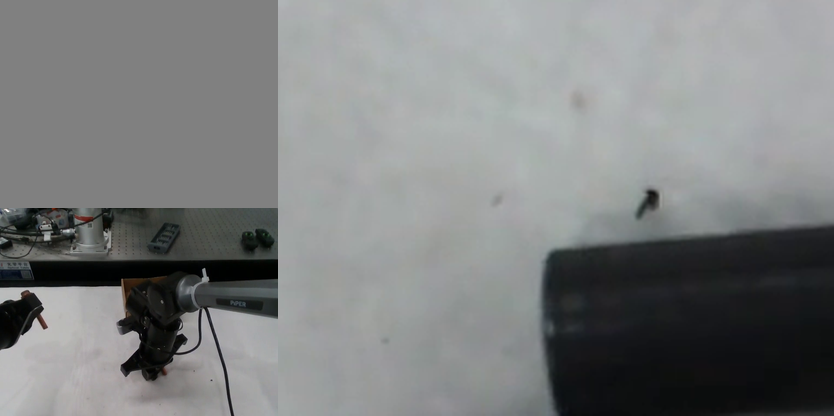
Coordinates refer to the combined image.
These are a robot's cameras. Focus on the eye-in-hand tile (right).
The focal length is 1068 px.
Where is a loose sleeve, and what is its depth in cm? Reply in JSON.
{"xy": [732, 323], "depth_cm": 9.9}
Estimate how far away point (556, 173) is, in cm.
10.9
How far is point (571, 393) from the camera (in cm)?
10.2
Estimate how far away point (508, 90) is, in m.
0.11
